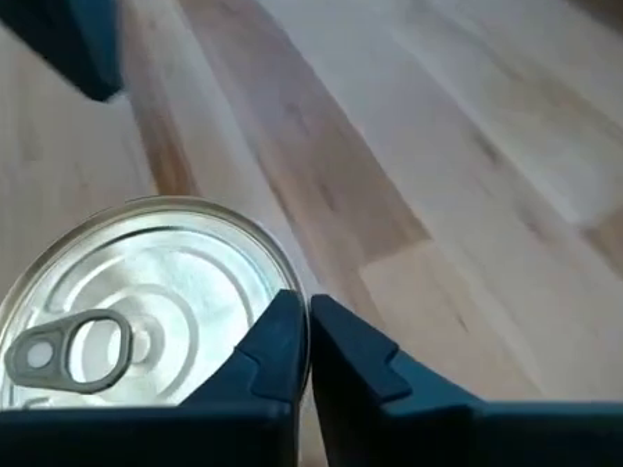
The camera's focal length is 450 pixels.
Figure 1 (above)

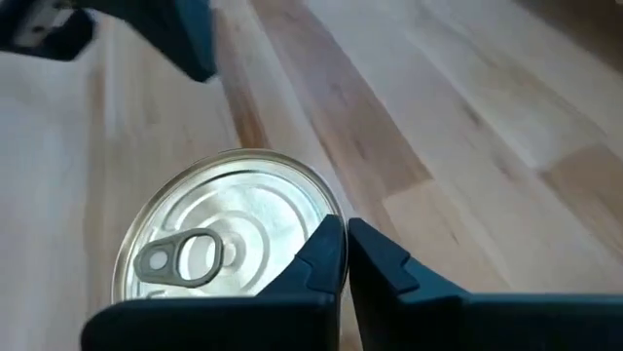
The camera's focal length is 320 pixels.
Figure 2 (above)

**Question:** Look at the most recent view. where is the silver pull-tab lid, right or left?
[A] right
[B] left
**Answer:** [B] left

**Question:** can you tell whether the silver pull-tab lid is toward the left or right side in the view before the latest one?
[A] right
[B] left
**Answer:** [B] left

